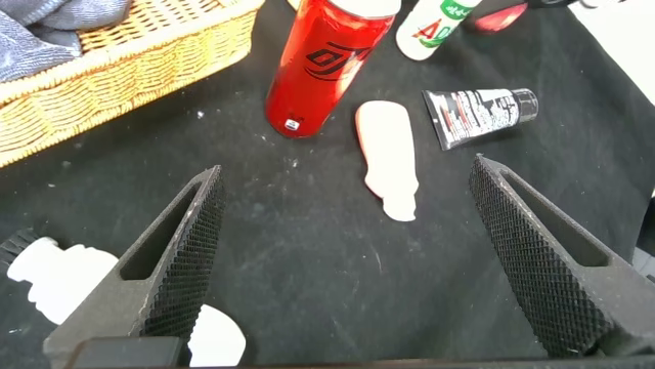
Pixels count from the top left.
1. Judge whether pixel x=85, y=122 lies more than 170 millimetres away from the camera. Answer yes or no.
Yes
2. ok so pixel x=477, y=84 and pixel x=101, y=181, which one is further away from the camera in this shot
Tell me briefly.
Looks like pixel x=477, y=84.
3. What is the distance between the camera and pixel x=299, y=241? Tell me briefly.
About 269 millimetres from the camera.
